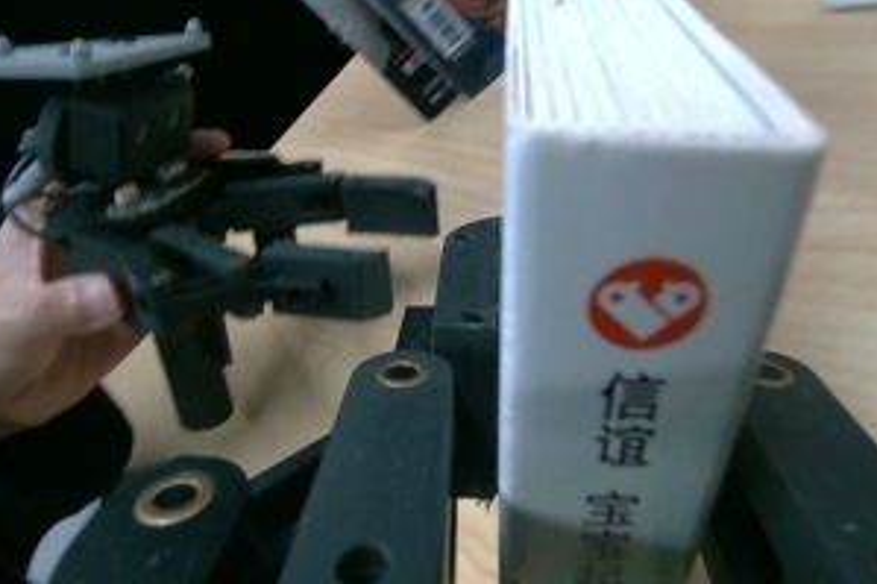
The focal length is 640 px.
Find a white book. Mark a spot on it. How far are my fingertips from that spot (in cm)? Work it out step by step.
Where the fingertips would meet: pixel (544, 268), depth ≈ 11.2 cm
White book: pixel (667, 151), depth ≈ 4.1 cm
Forward = object depth − fingertip depth = 4.1 − 11.2 = -7.1 cm
Right of the fingertips ≈ 0.2 cm
Down from the fingertips ≈ -1.2 cm
Distance = √(forward² + right² + down²) = √((-7.1)² + 0.2² + (-1.2)²) = 7.2 cm
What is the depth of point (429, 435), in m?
0.062
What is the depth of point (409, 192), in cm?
25.0
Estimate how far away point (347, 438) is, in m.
0.060
